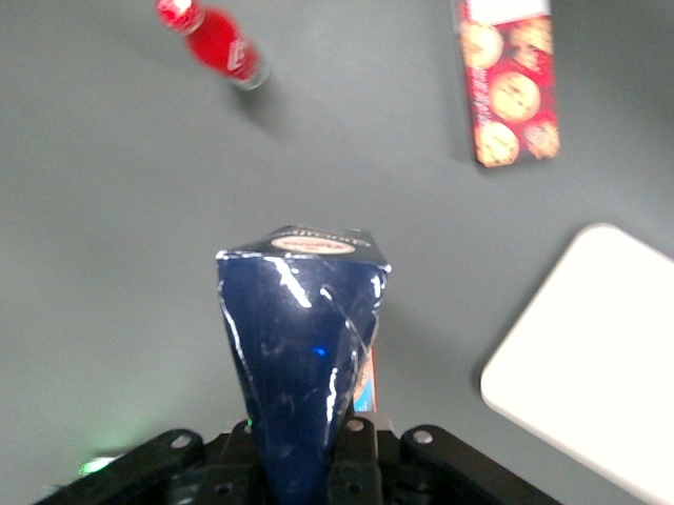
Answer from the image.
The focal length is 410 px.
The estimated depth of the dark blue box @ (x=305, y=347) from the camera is 9.3 cm.
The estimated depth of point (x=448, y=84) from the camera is 45.7 cm.
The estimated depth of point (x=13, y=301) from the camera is 54.2 cm.
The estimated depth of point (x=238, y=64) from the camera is 41.1 cm.
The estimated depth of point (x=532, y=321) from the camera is 49.3 cm.
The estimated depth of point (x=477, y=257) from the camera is 49.2 cm.
